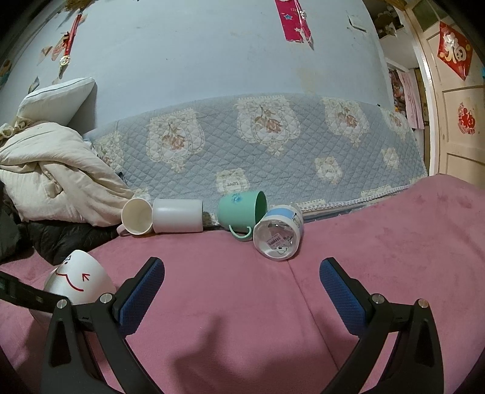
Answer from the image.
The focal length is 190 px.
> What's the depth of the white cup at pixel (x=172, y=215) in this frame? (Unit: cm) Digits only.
37.5
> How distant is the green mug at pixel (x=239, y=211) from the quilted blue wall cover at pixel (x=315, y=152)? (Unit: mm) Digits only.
323
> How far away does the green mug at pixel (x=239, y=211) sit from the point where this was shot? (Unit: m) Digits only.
0.366
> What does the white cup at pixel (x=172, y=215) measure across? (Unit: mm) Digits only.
72
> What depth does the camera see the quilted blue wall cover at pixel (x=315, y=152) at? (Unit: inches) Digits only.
20.4
